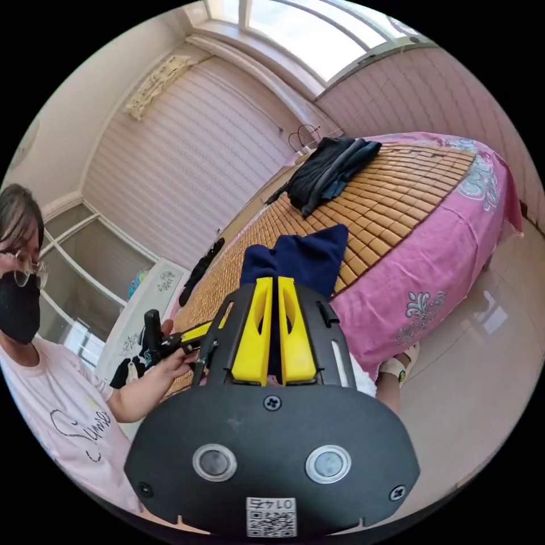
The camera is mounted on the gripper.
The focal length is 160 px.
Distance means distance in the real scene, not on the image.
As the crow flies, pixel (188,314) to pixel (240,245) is 666 mm.
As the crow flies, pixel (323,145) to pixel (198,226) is 2013 mm.
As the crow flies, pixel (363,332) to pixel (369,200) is 316 mm.
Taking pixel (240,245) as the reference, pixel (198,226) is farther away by 1085 mm.
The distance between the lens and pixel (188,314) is 1099 mm.
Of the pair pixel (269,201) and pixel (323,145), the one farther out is pixel (269,201).
